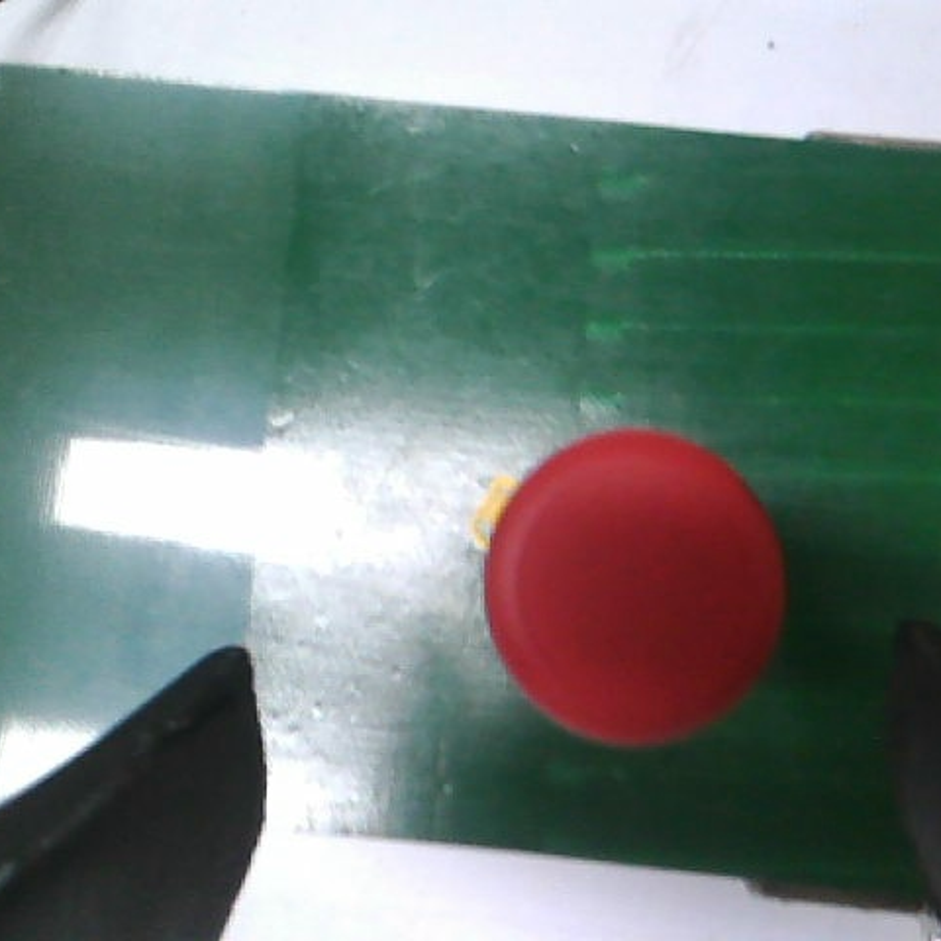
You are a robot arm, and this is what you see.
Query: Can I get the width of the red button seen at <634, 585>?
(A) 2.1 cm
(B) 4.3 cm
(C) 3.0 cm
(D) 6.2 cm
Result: (B)
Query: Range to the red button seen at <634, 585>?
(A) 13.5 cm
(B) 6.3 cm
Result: (A)
